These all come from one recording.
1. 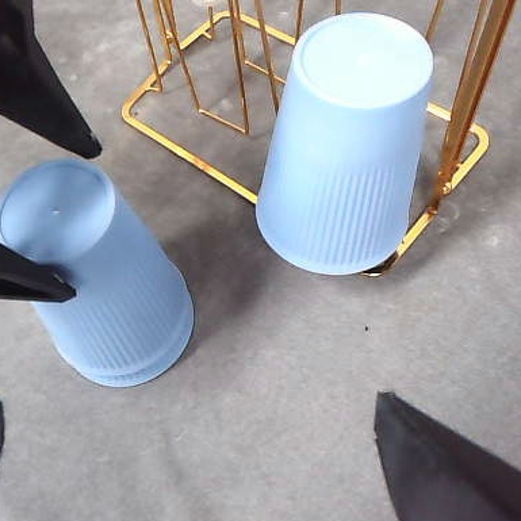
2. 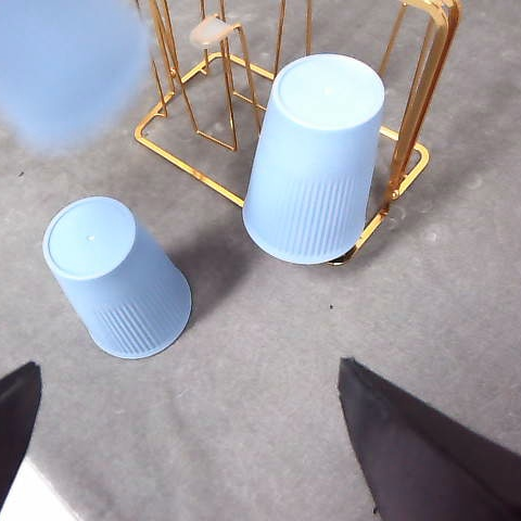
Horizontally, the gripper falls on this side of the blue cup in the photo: right
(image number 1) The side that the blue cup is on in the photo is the left.
